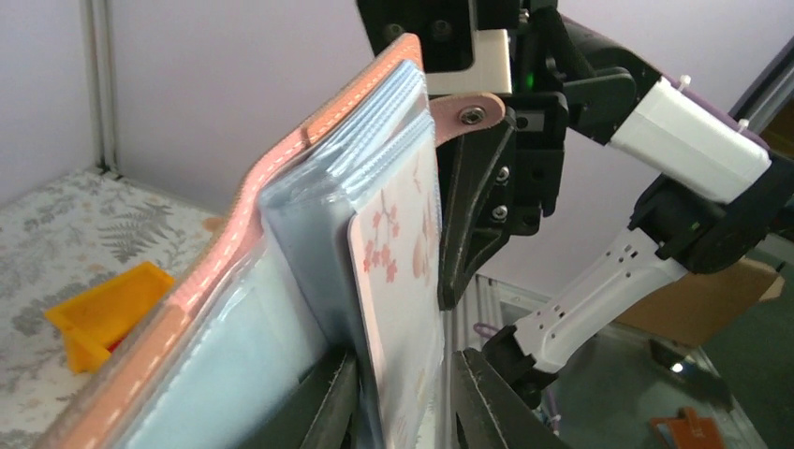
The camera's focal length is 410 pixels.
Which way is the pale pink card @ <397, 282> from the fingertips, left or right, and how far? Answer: 0.002m left.
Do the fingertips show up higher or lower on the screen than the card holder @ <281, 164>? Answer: Lower.
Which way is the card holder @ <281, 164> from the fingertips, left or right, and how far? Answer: 0.023m left.
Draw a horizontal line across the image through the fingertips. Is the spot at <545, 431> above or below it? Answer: Below.
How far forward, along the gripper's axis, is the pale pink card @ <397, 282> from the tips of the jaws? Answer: 0.009m.
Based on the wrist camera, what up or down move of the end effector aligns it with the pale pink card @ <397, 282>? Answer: 0.019m up.
